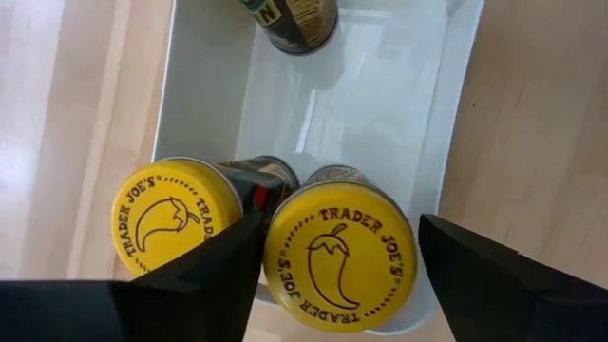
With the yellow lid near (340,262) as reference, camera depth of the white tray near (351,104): farther.
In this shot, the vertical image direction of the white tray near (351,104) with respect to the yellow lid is up.
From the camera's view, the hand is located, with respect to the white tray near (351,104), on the left.
